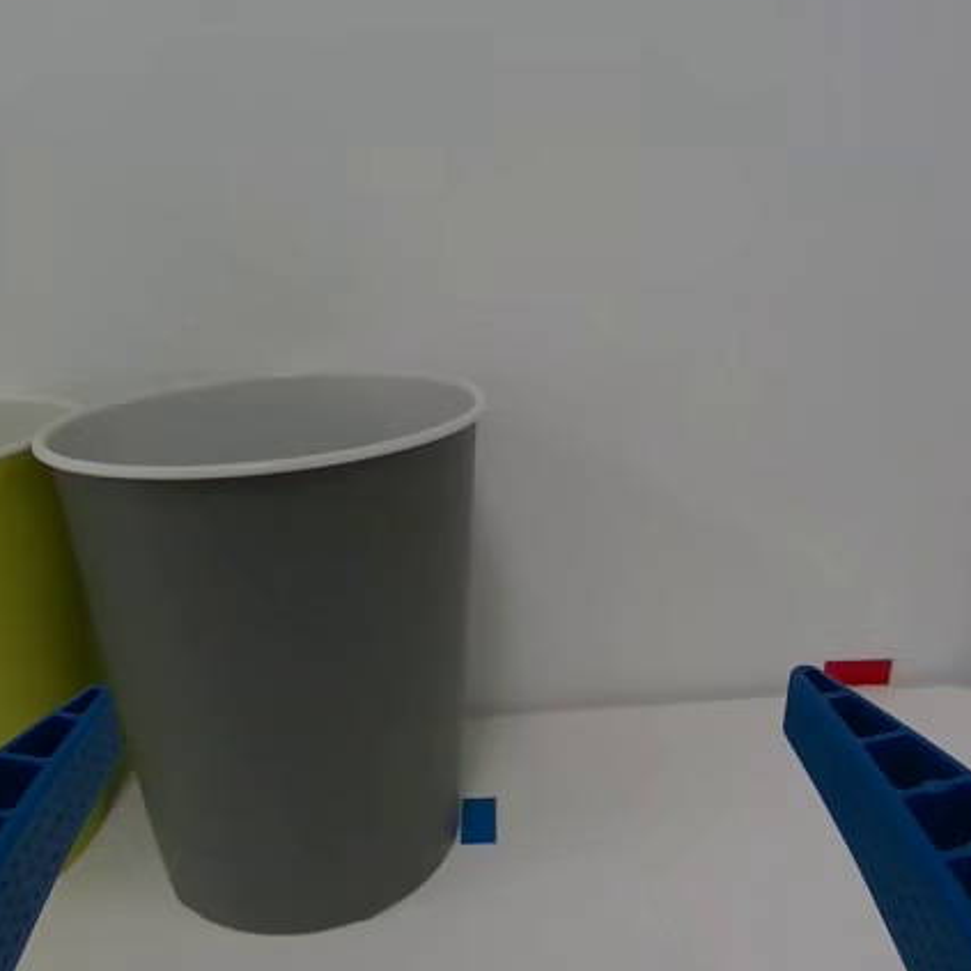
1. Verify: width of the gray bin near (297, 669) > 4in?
Yes
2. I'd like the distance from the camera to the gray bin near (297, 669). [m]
0.370m
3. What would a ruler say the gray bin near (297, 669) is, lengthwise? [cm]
28.5cm
